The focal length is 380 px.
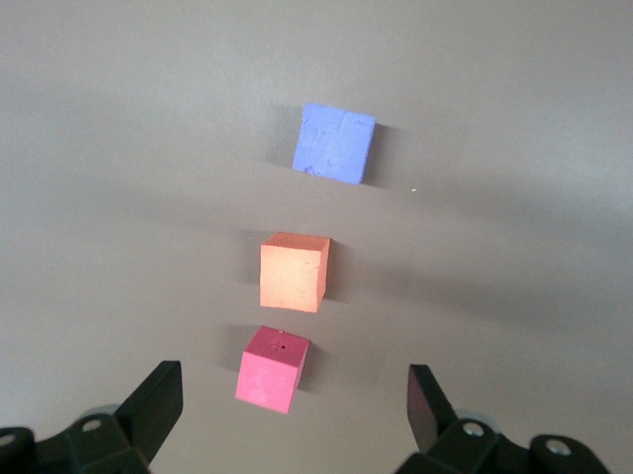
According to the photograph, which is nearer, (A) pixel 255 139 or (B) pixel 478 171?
(B) pixel 478 171

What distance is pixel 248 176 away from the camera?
0.41m

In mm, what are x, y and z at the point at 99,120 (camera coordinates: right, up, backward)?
(-242, 132, -418)

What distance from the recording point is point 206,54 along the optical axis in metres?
0.38

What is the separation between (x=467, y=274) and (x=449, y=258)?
0.083 feet

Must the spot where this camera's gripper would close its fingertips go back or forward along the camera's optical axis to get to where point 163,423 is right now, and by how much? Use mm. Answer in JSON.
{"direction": "back", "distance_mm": 30}

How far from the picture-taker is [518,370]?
0.41 meters

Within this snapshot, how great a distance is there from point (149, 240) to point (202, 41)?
22.4 cm

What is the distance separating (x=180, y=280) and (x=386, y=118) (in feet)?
0.96

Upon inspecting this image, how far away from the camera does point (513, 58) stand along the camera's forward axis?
0.34m

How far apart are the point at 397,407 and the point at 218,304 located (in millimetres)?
242

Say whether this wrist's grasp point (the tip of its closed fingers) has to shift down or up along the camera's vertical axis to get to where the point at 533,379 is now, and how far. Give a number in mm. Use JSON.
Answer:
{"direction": "down", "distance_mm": 89}

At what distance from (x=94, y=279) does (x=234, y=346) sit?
192mm

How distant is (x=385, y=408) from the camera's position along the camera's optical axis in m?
0.45

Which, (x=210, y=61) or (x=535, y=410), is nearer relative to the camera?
(x=210, y=61)

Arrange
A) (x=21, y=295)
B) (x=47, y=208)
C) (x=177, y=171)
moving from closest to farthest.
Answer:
(x=177, y=171) → (x=47, y=208) → (x=21, y=295)

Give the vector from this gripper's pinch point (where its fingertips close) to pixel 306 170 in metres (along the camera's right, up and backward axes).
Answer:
(-0.002, 0.125, -0.176)

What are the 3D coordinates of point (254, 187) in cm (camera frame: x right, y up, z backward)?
(-6.9, 5.8, -41.0)

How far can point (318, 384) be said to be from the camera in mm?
456

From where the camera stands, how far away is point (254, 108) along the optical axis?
1.276 feet

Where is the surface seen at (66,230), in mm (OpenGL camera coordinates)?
(-305, 13, -458)

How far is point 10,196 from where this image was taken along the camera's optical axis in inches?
18.03

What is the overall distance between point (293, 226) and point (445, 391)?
254 mm

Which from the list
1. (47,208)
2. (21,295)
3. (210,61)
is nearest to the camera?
(210,61)

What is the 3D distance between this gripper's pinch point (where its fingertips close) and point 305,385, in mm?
316

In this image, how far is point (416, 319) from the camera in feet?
1.37

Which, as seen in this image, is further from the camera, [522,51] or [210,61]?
[210,61]
